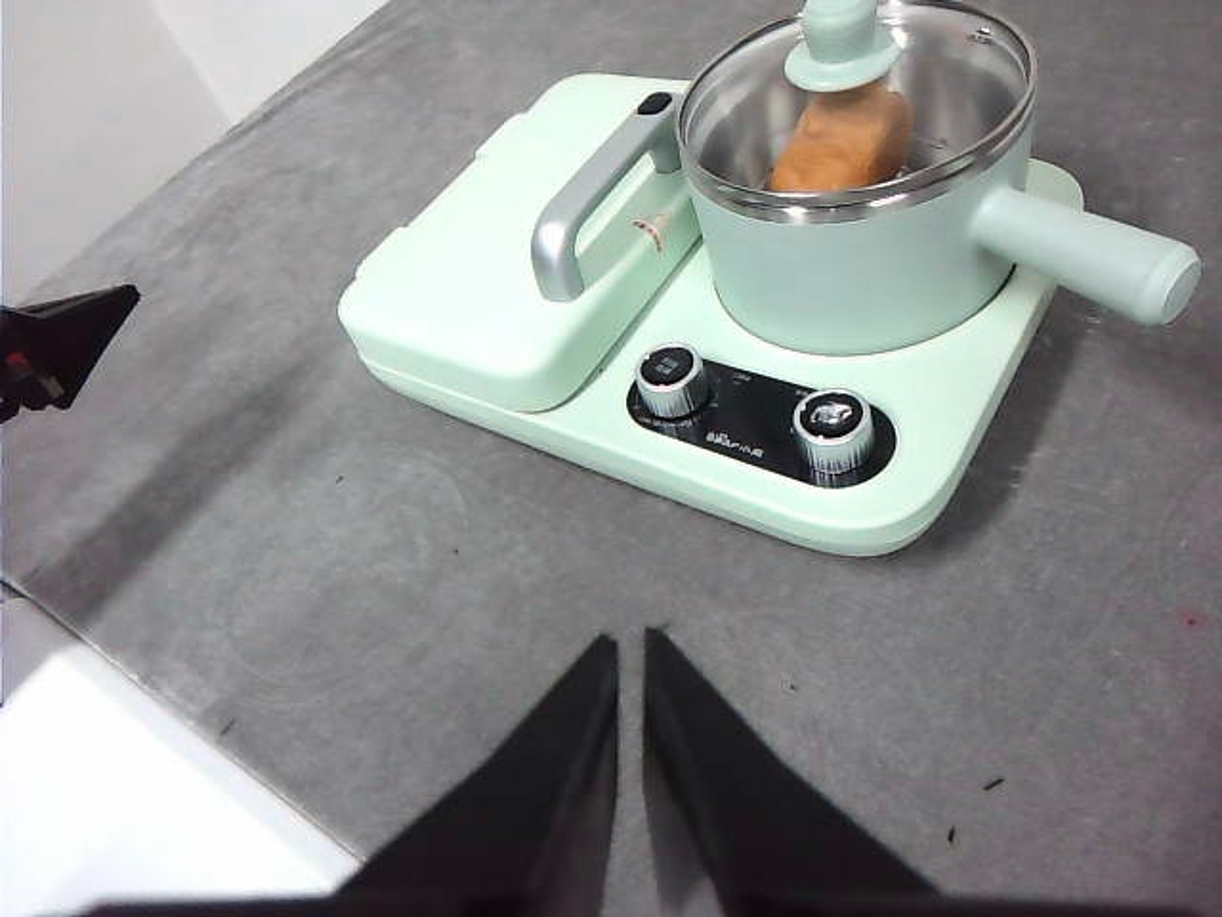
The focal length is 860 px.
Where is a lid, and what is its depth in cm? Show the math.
Location: (965, 65)
Edge pixels: (680, 111), (1030, 111)
Apparent span = 1030 - 680 = 350 px
True span ~ 15.3 cm
Distance = focal length * true span / apparent span = 860 * 15.3 / 350 = 37.6 cm
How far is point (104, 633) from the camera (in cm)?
50.3
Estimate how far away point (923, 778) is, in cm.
34.1
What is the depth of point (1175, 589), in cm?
36.1
